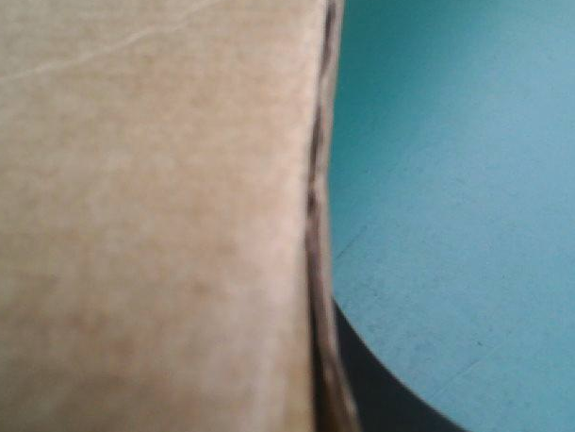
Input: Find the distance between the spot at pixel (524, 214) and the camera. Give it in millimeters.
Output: 263 millimeters
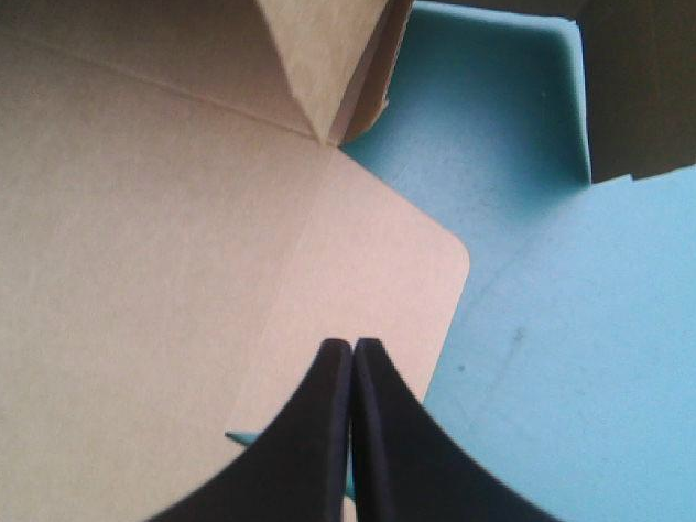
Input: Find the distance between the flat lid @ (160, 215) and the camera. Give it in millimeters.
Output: 321 millimeters
